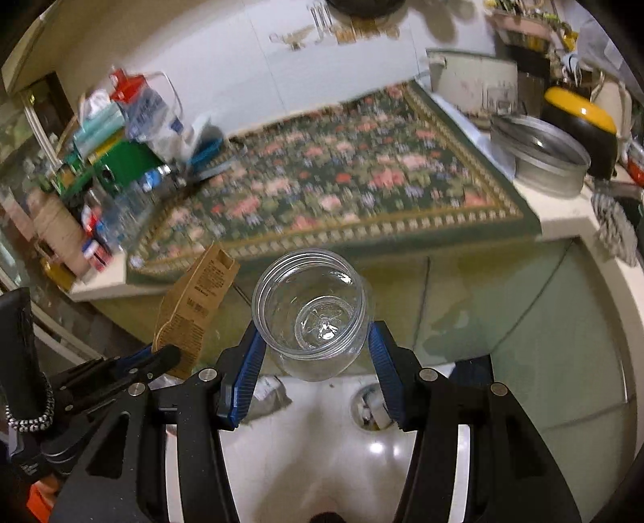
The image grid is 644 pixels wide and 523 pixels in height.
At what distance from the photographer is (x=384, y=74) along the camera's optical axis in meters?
0.528

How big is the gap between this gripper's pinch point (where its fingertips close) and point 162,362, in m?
0.124

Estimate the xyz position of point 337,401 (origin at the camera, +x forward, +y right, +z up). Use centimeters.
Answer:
(83.0, 8.6, -50.8)

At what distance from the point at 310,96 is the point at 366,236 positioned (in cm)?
55.6

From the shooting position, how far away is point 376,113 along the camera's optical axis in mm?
590

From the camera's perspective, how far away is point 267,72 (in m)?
0.542

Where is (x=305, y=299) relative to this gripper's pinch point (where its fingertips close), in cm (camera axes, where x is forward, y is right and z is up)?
(0.7, -0.6, 1.8)

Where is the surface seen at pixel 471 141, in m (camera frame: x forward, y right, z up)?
(0.383, 0.317, 0.253)

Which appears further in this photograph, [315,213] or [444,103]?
[444,103]

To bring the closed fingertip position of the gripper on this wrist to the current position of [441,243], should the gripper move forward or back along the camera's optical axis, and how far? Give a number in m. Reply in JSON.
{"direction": "forward", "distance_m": 0.147}

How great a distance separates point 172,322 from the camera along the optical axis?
176 mm

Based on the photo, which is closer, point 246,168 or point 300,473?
point 246,168

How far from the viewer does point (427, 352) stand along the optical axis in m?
0.656

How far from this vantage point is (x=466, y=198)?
293 millimetres

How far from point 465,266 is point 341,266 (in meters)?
0.308

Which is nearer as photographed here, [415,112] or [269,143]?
[415,112]

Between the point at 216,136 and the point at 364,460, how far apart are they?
3.981 ft

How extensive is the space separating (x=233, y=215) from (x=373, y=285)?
0.885 ft

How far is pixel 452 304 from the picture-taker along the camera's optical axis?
432 millimetres

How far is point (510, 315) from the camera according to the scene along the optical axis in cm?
47.8

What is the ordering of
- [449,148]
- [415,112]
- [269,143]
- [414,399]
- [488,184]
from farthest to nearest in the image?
[269,143], [415,112], [449,148], [488,184], [414,399]

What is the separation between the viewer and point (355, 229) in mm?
311

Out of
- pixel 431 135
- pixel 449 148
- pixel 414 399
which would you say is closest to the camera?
pixel 414 399

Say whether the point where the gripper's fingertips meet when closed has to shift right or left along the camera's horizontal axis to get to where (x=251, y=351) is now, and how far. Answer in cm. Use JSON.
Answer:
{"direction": "left", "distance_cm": 2.7}

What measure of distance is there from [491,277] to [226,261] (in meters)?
0.420

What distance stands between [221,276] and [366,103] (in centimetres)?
65.7

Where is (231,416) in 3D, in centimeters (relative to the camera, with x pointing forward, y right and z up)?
(6.2, -2.5, -4.5)
